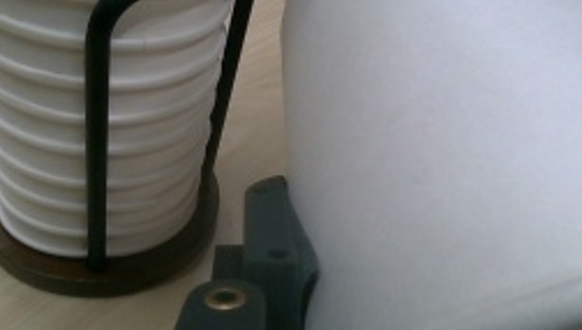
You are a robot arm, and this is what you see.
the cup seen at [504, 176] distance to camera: 6.7 cm
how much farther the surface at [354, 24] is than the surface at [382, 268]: 3.6 cm
